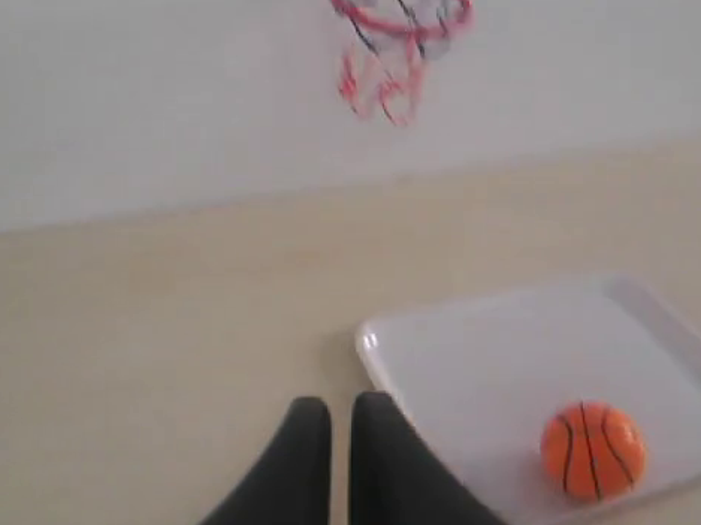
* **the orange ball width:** 2.4 inches.
